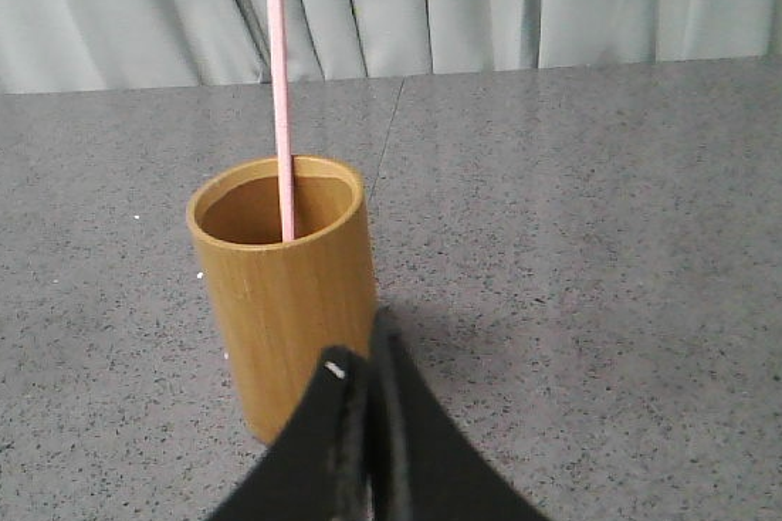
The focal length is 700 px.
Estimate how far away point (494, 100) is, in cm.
67.4
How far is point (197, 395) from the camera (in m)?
0.400
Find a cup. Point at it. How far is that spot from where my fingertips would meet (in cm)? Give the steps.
Where the fingertips would meet: pixel (369, 398), depth ≈ 11.7 cm
Cup: pixel (288, 300), depth ≈ 30.1 cm
Ahead = object depth - fingertip depth = 30.1 - 11.7 = 18.4 cm
Right of the fingertips ≈ -3.0 cm
Down from the fingertips ≈ 0.8 cm
Distance = √(ahead² + right² + down²) = √(18.4² + (-3.0)² + 0.8²) = 18.7 cm
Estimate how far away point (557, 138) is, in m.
0.596
